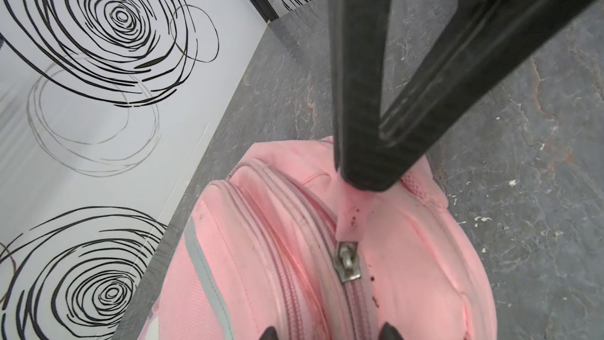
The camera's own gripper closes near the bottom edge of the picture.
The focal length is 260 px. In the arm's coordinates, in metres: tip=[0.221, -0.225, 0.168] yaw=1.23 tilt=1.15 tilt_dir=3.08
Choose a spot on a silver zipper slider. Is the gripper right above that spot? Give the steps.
Silver zipper slider: pixel (343, 269)
Going straight down, the gripper lands at: (330, 339)
Gap right in the image ≈ 0.010 m
Gap up in the image ≈ 0.020 m
Image right, in the arm's axes = (cos(yaw), sin(yaw)) = (cos(1.23), sin(1.23)) = (0.334, 0.942)
Image up, in the arm's axes = (-sin(yaw), cos(yaw)) = (-0.942, 0.334)
Move = gap right * image right + gap up * image up = 0.010 * (0.334, 0.942) + 0.020 * (-0.942, 0.334) = (-0.015, 0.016) m
Goal = tip + move = (0.221, -0.225) + (-0.015, 0.016) = (0.206, -0.209) m
Distance to move = sqrt((-0.015)^2 + 0.016^2) = 0.022 m
Lined up (within 0.02 m)? 0.022 >= 0.02, so no
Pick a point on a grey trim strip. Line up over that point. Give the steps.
Grey trim strip: pixel (214, 297)
Going straight down, the gripper lands at: (330, 339)
Gap right in the image ≈ -0.072 m
Gap up in the image ≈ 0.023 m
Image right, in the arm's axes = (cos(yaw), sin(yaw)) = (cos(1.23), sin(1.23)) = (0.334, 0.942)
Image up, in the arm's axes = (-sin(yaw), cos(yaw)) = (-0.942, 0.334)
Move = gap right * image right + gap up * image up = -0.072 * (0.334, 0.942) + 0.023 * (-0.942, 0.334) = (-0.046, -0.060) m
Goal = tip + move = (0.221, -0.225) + (-0.046, -0.060) = (0.175, -0.285) m
Distance to move = sqrt((-0.046)^2 + (-0.060)^2) = 0.076 m
Lined up to begin with (within 0.02 m)? 0.076 >= 0.02, so no
